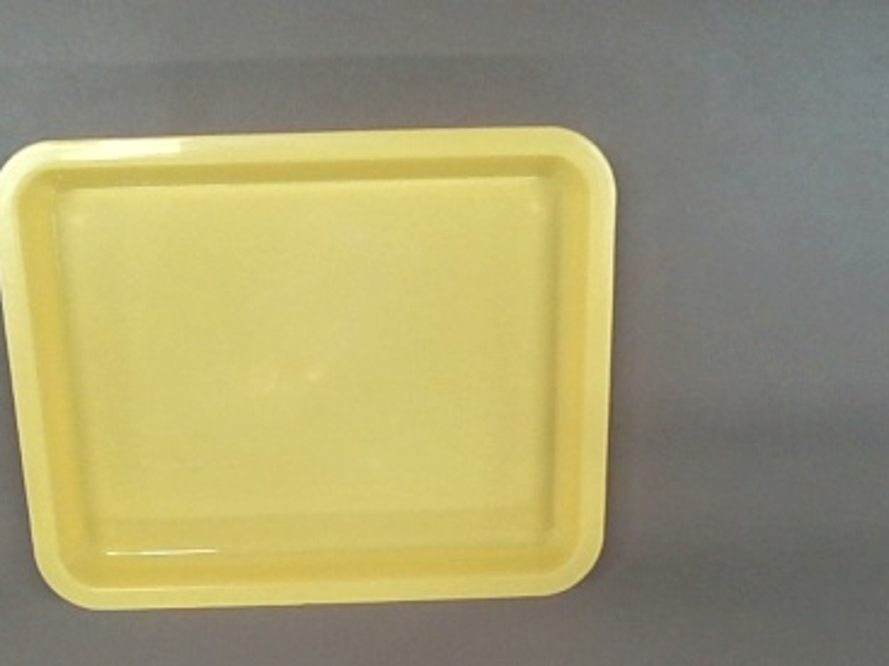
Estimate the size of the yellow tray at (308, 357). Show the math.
True size ≈ 33.0 cm
Opposite edges: (13, 377), (608, 359)
Size in pixels = sqrt((608 - 13)^2 + (377 - 359)^2) = 595 px
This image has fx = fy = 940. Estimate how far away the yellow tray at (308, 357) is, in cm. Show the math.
Distance from the camera = focal length * true size / size in pixels = 940 * 33.0 / 595 = 52.1 cm
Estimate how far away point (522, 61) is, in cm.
50.4
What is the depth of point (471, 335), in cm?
54.2
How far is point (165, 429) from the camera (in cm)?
55.5
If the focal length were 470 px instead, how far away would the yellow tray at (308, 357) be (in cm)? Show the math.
Distance from the camera = focal length * true size / size in pixels = 470 * 33.0 / 595 = 26.1 cm
